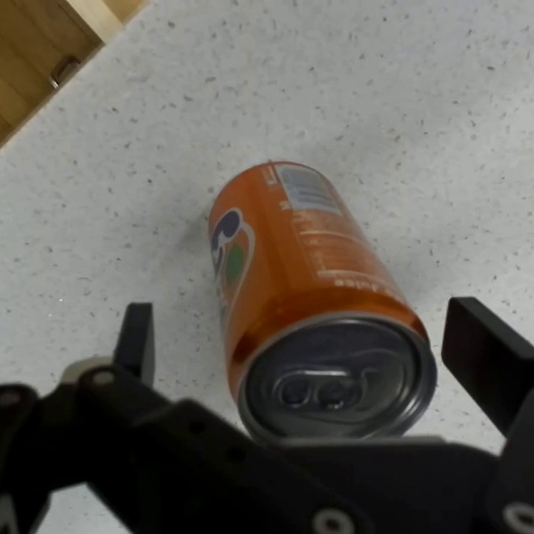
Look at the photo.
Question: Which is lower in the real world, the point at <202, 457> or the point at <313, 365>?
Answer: The point at <313, 365>

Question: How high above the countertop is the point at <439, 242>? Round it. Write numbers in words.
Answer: Zero centimetres

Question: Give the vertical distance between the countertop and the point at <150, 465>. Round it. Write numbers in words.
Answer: Fifteen centimetres

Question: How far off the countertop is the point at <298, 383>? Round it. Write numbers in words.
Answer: Ten centimetres

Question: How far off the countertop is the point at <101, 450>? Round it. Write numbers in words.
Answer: Thirteen centimetres

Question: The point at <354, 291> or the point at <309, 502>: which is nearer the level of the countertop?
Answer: The point at <354, 291>

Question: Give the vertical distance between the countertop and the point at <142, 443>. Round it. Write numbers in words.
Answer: Fourteen centimetres

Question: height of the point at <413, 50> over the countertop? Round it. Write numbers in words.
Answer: Zero centimetres

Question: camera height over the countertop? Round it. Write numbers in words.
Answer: Twenty-one centimetres

